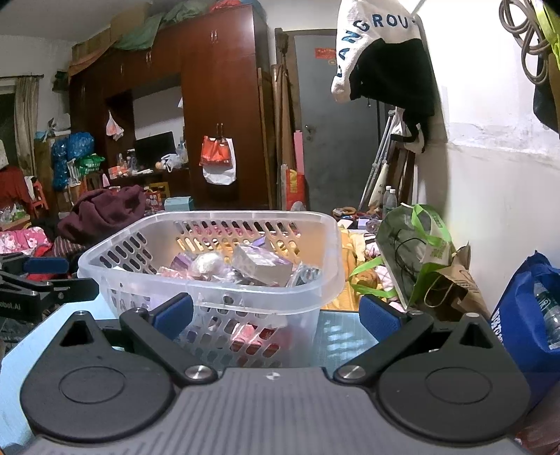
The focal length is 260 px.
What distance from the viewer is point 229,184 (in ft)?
7.855

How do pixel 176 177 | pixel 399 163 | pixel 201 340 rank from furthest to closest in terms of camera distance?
pixel 176 177 > pixel 399 163 > pixel 201 340

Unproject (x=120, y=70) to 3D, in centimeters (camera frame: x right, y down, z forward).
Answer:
(-182.9, -189.9, 217.5)

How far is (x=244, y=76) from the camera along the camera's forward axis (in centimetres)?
205.1

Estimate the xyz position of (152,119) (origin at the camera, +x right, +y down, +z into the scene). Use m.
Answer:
(-1.598, -1.447, 2.812)

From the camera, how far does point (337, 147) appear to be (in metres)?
2.480

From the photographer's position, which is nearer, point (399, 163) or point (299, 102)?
point (399, 163)

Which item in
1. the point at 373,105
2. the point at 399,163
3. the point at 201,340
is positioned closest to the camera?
the point at 201,340

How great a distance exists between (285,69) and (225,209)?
162.5cm

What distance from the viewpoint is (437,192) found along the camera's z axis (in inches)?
41.14

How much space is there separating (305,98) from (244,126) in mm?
692

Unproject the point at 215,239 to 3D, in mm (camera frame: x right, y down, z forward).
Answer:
(-93, 9, 382)

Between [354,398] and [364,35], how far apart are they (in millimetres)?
1197

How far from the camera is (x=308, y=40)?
2.086 meters

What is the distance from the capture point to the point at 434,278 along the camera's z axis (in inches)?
26.26

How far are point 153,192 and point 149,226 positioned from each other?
258.4 cm

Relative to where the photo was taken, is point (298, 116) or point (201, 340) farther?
point (298, 116)

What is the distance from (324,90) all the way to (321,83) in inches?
2.99

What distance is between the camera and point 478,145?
0.634 metres

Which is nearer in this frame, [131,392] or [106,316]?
[131,392]

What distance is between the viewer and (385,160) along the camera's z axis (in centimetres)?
160.1

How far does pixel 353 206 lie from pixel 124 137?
294.4 cm

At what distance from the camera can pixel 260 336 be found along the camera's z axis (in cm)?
21.8
